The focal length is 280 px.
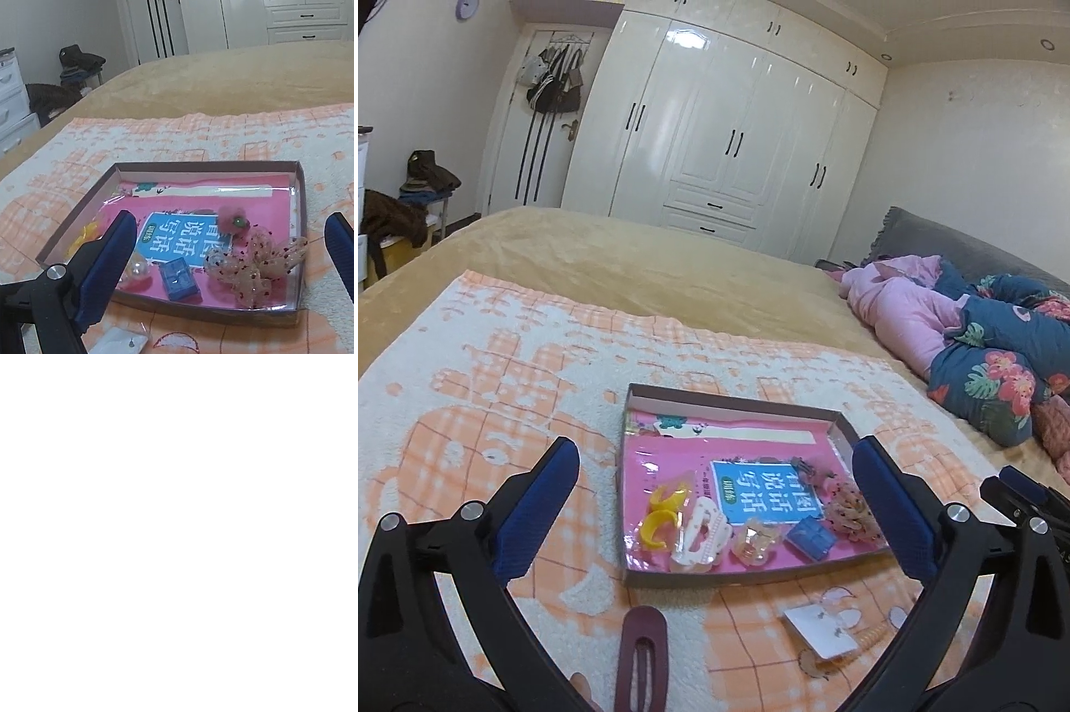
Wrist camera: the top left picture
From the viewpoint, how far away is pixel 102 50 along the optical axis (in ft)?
9.27

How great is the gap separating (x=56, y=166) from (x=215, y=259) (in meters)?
0.47

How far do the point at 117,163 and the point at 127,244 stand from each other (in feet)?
1.23

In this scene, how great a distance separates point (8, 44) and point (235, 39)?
80.49 inches

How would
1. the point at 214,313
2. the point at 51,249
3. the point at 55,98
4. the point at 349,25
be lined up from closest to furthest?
the point at 214,313 < the point at 51,249 < the point at 55,98 < the point at 349,25

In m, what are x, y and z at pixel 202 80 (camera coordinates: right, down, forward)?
(0.089, -0.359, 0.987)

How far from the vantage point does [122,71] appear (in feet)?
10.71

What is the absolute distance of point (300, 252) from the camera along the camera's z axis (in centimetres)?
22.4

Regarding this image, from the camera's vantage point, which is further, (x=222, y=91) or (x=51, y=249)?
(x=222, y=91)

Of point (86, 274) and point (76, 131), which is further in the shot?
point (76, 131)

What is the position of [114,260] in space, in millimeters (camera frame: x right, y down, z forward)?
(-24, 31, 98)

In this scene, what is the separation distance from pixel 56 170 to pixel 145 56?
121.55 inches

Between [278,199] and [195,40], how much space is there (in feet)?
8.29

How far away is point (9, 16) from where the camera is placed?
158.7 centimetres

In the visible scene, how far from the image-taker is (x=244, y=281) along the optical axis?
22.6 cm

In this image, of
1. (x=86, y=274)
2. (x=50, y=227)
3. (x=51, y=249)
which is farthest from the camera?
(x=50, y=227)

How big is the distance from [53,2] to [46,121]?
128.3 cm

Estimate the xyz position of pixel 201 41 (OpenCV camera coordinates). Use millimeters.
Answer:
(209, -1316, 2471)

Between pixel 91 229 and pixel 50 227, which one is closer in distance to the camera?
pixel 91 229

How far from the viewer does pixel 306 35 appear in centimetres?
212.0

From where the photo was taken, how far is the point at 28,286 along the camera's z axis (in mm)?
75

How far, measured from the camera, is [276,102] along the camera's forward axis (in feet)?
2.13

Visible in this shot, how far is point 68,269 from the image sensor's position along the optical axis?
3.20 inches
